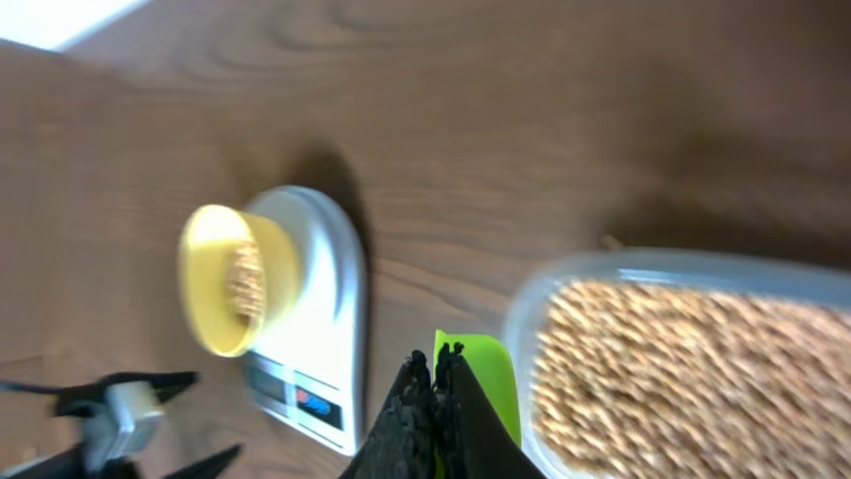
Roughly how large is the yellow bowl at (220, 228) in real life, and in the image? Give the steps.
Physical size: about 10.8 cm
Opposite edges: (240, 212), (240, 354)
Size in the image = 354 - 212 = 142 px
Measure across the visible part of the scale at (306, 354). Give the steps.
Physical size: about 22.0 cm
Opposite edges: (304, 432), (307, 187)
Size in the image = sqrt((307 - 304)^2 + (432 - 187)^2) = 245 px
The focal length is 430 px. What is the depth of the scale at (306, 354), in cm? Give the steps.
Distance from the camera = focal length * physical size / size in the image = 430 * 22.0 / 245 = 38.6 cm
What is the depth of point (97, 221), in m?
0.714
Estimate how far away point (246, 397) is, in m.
0.473
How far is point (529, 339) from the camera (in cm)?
21.1
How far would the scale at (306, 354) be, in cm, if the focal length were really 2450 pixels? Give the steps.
Distance from the camera = focal length * physical size / size in the image = 2450 * 22.0 / 245 = 220.0 cm
